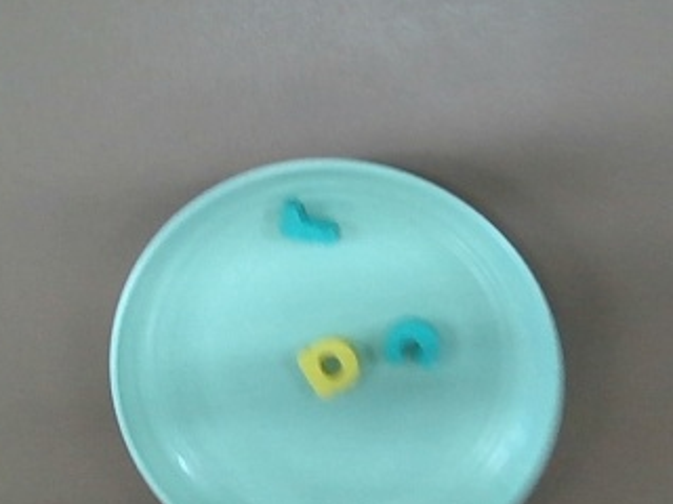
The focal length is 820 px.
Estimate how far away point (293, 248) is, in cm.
36.0
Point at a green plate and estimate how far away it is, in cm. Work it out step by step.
Position in the image: (369, 486)
Edges: (112, 372), (562, 372)
Size in the image = 562 - 112 = 450 px
Actual size: about 19.8 cm
Distance = focal length * actual size / size in the image = 820 * 19.8 / 450 = 36.1 cm
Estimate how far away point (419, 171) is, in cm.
35.8
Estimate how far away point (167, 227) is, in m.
0.34
